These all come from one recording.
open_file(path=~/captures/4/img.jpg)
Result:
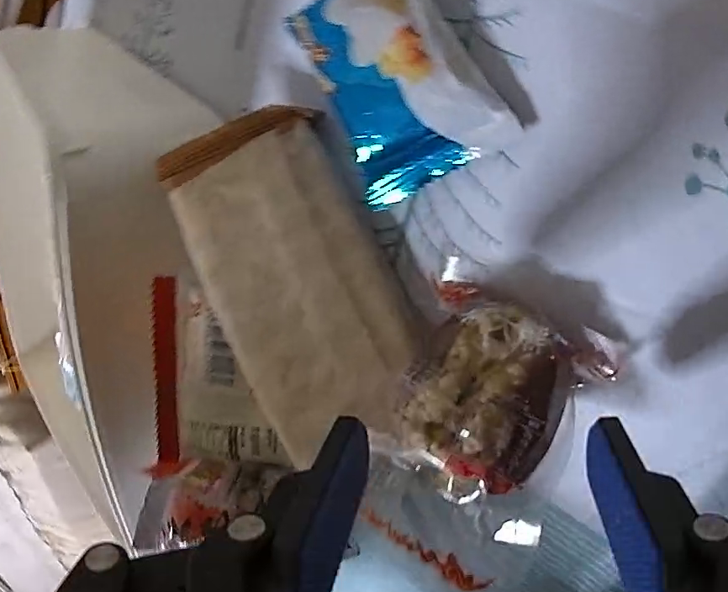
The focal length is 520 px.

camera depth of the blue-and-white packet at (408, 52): 12.4 cm
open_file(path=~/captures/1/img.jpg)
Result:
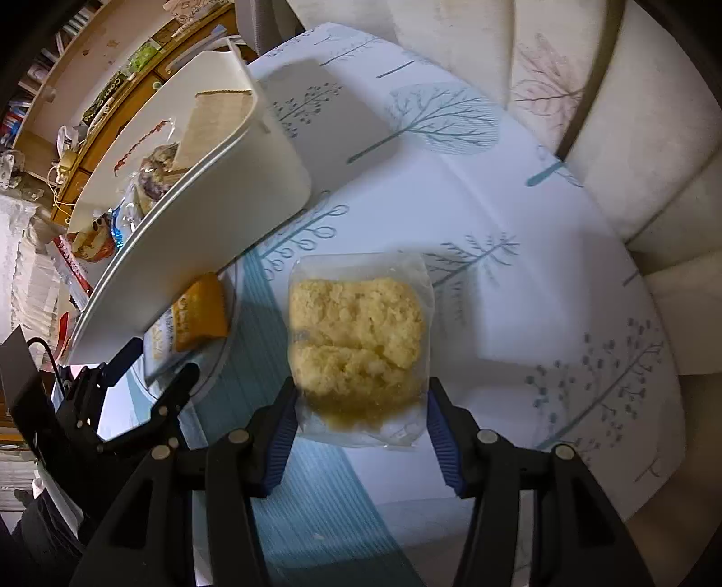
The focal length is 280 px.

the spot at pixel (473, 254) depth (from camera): 14.5 cm
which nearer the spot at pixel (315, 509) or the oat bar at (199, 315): The spot at pixel (315, 509)
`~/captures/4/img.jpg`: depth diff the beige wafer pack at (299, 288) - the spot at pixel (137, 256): -3.9 cm
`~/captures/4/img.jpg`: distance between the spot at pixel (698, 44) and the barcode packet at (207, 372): 17.2 cm
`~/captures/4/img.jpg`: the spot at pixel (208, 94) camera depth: 22.0 cm
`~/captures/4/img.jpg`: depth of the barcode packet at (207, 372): 16.8 cm
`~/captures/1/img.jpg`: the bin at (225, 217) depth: 14.0 cm
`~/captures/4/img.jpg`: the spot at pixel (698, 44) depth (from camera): 8.9 cm
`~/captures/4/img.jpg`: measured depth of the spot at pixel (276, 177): 15.3 cm
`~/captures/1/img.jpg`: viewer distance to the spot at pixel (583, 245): 12.6 cm
